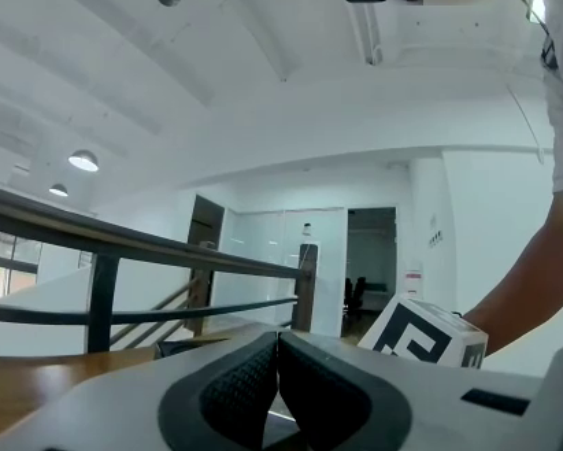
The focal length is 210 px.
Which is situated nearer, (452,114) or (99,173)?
(452,114)

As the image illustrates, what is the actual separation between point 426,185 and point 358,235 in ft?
8.966

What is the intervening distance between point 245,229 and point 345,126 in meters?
3.718

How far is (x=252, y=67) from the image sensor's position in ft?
9.922

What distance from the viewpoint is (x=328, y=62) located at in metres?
2.773

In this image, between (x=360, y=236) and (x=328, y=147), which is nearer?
(x=328, y=147)

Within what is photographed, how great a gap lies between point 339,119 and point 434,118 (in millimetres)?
1181

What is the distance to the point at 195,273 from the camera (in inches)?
112.37

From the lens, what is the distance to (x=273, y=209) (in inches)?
202.08

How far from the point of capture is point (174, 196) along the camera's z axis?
379.2 cm

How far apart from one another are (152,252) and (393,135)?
259.5 cm

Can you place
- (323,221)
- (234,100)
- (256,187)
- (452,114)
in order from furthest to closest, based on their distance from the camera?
(256,187), (323,221), (234,100), (452,114)

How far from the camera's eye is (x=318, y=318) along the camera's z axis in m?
4.245

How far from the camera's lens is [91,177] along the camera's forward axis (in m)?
5.202

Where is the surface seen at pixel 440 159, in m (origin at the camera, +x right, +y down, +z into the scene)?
(1.859, -0.787, 2.042)

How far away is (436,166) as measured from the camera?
2.212 metres

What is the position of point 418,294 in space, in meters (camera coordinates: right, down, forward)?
(2.237, 1.099, 2.920)

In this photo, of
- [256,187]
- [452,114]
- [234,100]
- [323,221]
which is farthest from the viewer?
[256,187]

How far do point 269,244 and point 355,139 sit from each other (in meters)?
3.322

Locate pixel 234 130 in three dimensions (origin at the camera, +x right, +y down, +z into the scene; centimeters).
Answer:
(-77.1, -158.7, 325.8)

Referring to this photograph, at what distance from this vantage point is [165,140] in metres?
4.212

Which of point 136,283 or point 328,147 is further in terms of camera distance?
point 136,283

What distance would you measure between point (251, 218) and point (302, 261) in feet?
10.908
